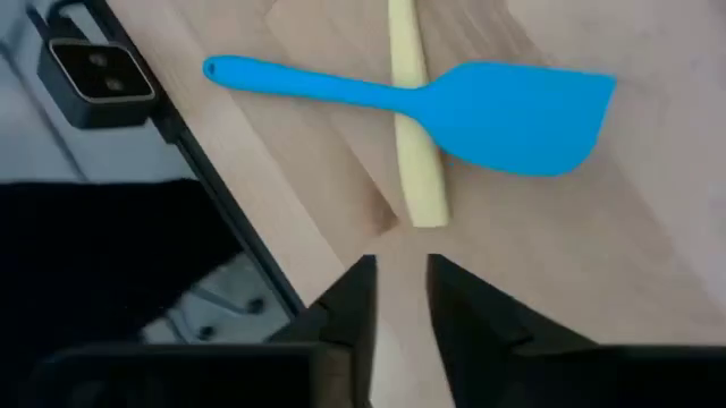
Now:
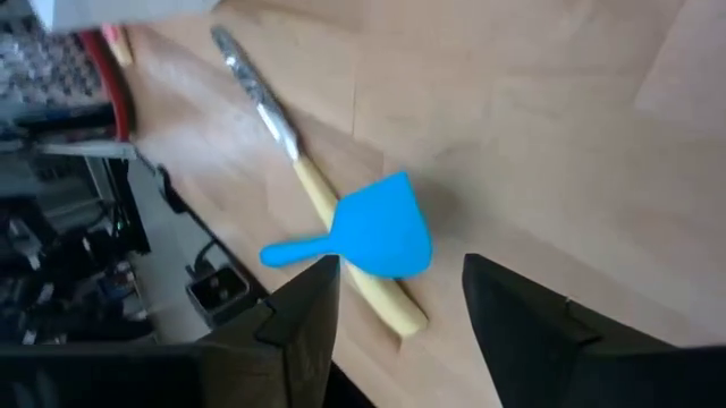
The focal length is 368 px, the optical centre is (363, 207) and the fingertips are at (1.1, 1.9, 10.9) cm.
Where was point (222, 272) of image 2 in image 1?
[115, 55]
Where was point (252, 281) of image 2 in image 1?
[158, 87]
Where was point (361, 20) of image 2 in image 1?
out of view
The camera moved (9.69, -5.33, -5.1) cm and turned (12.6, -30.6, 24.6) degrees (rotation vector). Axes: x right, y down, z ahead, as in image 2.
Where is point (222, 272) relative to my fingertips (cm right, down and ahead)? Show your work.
Match in image 1: (115, 55)
Lens distortion: small
With the camera's turn undone = (115, 55) rotated by (-12.6, 30.6, -24.6) degrees = (326, 215)
Parallax in x = 326 - 222 = 104 px
Pixels from centre = 326 - 363 = -37 px
Depth = (focal length * move right - pixels from centre * move ahead) / parallax = (368 * 9.69 - (-37) * (-5.1)) / 104 = (3565.92 - 188.7) / 104 = 3377.22 / 104 = 32.5 cm
Right of the camera = (x - centre x) * depth / focal length = (222 - 363) * 32.5 / 368 = -12.5 cm
Down from the camera = (y - centre y) * depth / focal length = (272 - 207) * 32.5 / 368 = 5.7 cm
Offset = (right, down, depth) - fingertips = (-12.5, 5.7, 32.5) - (1.1, 1.9, 10.9) = (-13.6, 3.8, 21.6) cm
If I closed now, would that point be between the fingertips? no
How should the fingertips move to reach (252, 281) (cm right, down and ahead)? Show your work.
Match in image 1: (158, 87)
Lens distortion: small
With the camera's turn undone = (158, 87) rotated by (-12.6, 30.6, -24.6) degrees = (361, 223)
Parallax in x = 361 - 252 = 109 px
Pixels from centre = 361 - 363 = -2 px
Depth = (focal length * move right - pixels from centre * move ahead) / parallax = (368 * 9.69 - (-2) * (-5.1)) / 109 = (3565.92 - 10.2) / 109 = 3555.72 / 109 = 32.6 cm
Right of the camera = (x - centre x) * depth / focal length = (252 - 363) * 32.6 / 368 = -9.8 cm
Down from the camera = (y - centre y) * depth / focal length = (281 - 207) * 32.6 / 368 = 6.6 cm
Offset = (right, down, depth) - fingertips = (-9.8, 6.6, 32.6) - (1.1, 1.9, 10.9) = (-10.9, 4.7, 21.7) cm
If I closed now, would that point be between the fingertips? no
